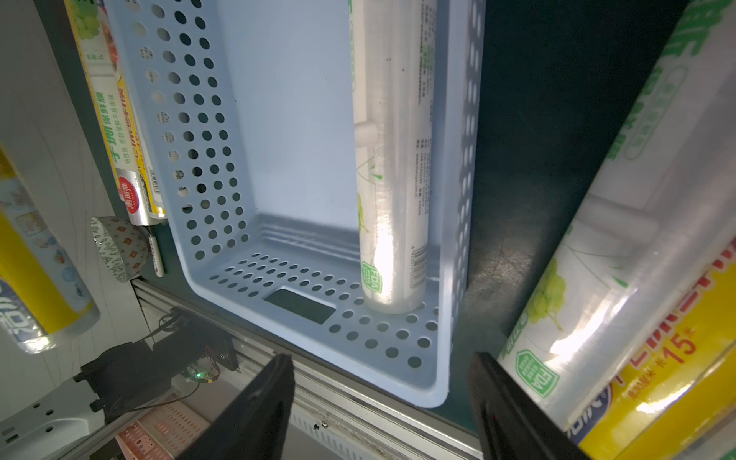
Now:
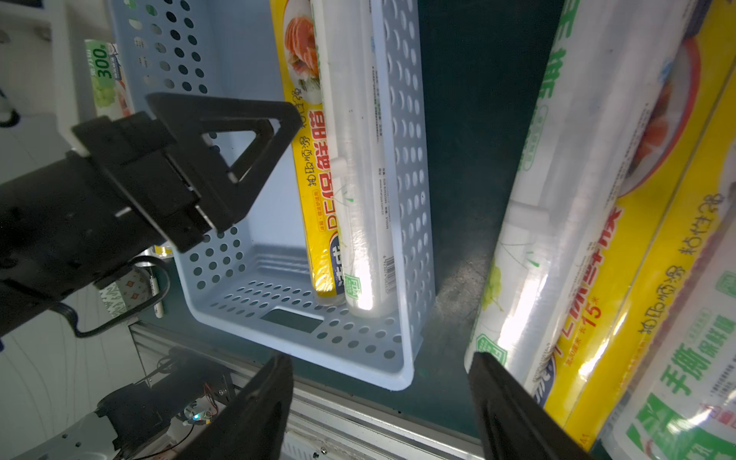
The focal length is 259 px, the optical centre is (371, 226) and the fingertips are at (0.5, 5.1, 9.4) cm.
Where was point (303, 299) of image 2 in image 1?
[312, 281]
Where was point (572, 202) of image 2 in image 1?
[697, 209]
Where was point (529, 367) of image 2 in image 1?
[584, 396]
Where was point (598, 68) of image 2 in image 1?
out of view
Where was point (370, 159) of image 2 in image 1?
[408, 126]
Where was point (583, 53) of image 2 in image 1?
out of view
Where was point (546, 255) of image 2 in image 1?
[639, 274]
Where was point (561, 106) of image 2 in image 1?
[714, 69]
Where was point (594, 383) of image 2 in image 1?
[663, 424]
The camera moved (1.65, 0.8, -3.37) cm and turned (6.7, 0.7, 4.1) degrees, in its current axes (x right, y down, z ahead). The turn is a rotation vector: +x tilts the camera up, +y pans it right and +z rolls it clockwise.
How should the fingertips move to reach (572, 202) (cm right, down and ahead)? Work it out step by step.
In image 1: (697, 209)
Lens distortion: small
Corrected for the turn = (697, 209) rotated by (-6.7, -0.7, -4.1) degrees = (686, 217)
Shift in x = 686 - 572 = 114 px
Pixels from centre = 686 - 371 = 315 px
Depth = (focal length · move right - pixels from centre · move ahead) / shift = (259 · 1.65 - 315 · (-3.37)) / 114 = (427.35 - (-1061.55)) / 114 = 1488.9 / 114 = 13.1 cm
Right of the camera = (x - centre x) · depth / focal length = (572 - 371) · 13.1 / 259 = 10.2 cm
Down from the camera = (y - centre y) · depth / focal length = (202 - 226) · 13.1 / 259 = -1.2 cm
Offset = (right, down, depth) - fingertips = (10.2, -1.2, 13.1) - (0.5, 5.1, 9.4) = (9.7, -6.3, 3.7) cm
Between the fingers? no
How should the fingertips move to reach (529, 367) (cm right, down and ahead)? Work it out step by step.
In image 1: (584, 396)
Lens distortion: small
Corrected for the turn = (584, 396) rotated by (-6.7, -0.7, -4.1) degrees = (610, 423)
Shift in x = 610 - 529 = 81 px
Pixels from centre = 610 - 371 = 239 px
Depth = (focal length · move right - pixels from centre · move ahead) / shift = (259 · 1.65 - 239 · (-3.37)) / 81 = (427.35 - (-805.43)) / 81 = 1232.78 / 81 = 15.2 cm
Right of the camera ≈ 9.3 cm
Down from the camera ≈ 7.7 cm
Offset = (right, down, depth) - fingertips = (9.3, 7.7, 15.2) - (0.5, 5.1, 9.4) = (8.8, 2.6, 5.8) cm
Between the fingers? no
